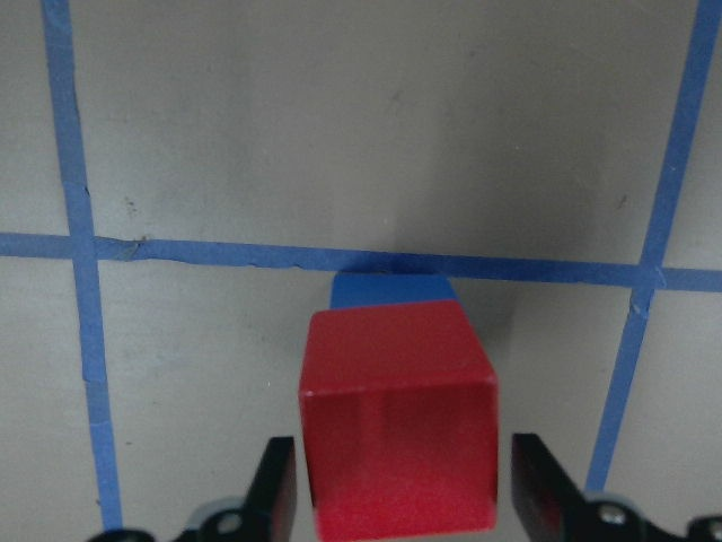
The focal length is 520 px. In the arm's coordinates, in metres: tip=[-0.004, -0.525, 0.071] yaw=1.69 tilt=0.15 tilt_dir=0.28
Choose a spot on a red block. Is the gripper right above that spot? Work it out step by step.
Red block: at (397, 394)
Going straight down, the gripper lands at: (401, 460)
Gap right in the picture ≈ -0.004 m
Gap up in the picture ≈ 0.035 m
Picture right, in the arm's axes = (cos(yaw), sin(yaw)) = (cos(1.69), sin(1.69)) = (-0.119, 0.993)
Picture up, in the arm's axes = (-sin(yaw), cos(yaw)) = (-0.993, -0.119)
Move = gap right × picture right + gap up × picture up = -0.004 × (-0.119, 0.993) + 0.035 × (-0.993, -0.119) = (-0.034, -0.008) m
Goal = tip + move = (-0.004, -0.525) + (-0.034, -0.008) = (-0.038, -0.533) m
Length of the move = √((-0.034)² + (-0.008)²) = 0.035 m
Lined up (within 0.02 m)? 0.035 ≥ 0.02, so no
